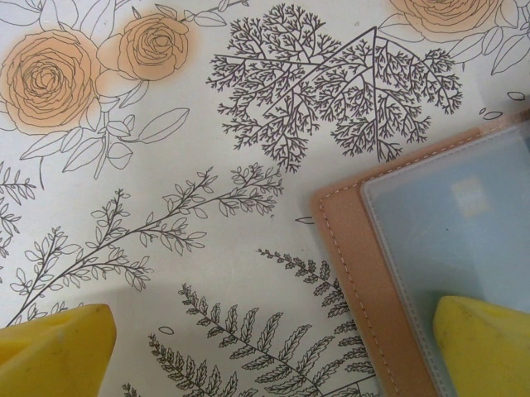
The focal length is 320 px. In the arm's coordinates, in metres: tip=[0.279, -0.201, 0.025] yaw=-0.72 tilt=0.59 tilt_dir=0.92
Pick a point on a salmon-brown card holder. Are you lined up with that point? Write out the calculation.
Salmon-brown card holder: pixel (339, 208)
Where the gripper would land: (275, 309)
Error right in the image ≈ 0.022 m
Error up in the image ≈ 0.033 m
Image right, in the arm's axes = (cos(yaw), sin(yaw)) = (cos(-0.72), sin(-0.72)) = (0.752, -0.659)
Image up, in the arm's axes = (-sin(yaw), cos(yaw)) = (0.659, 0.752)
Move = error right * image right + error up * image up = 0.022 * (0.752, -0.659) + 0.033 * (0.659, 0.752) = (0.038, 0.010) m
Goal = tip + move = (0.279, -0.201) + (0.038, 0.010) = (0.317, -0.191) m
Distance to move = sqrt(0.038^2 + 0.010^2) = 0.039 m
Lined up (within 0.02 m)? 0.039 >= 0.02, so no
